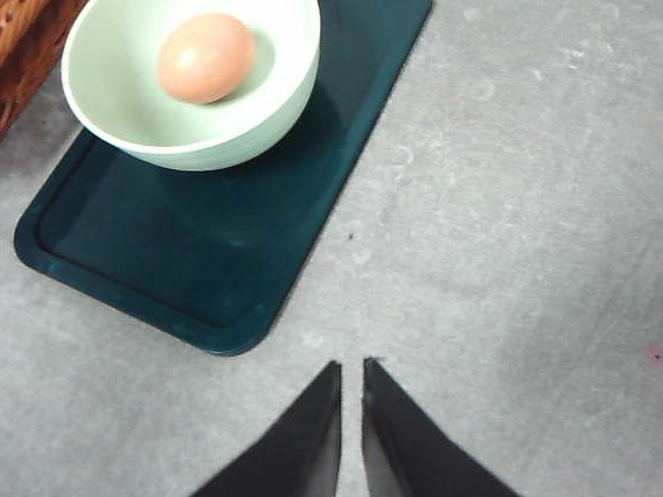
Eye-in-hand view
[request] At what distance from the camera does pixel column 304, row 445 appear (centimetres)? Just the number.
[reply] 8.5
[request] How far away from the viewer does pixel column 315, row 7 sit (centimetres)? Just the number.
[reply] 26.5
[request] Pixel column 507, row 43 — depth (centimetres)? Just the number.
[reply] 31.7
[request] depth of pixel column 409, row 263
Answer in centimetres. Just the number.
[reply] 27.7
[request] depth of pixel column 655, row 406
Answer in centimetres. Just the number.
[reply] 23.6
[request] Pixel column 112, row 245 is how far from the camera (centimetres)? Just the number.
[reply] 30.3
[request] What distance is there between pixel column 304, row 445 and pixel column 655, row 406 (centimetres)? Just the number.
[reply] 21.8
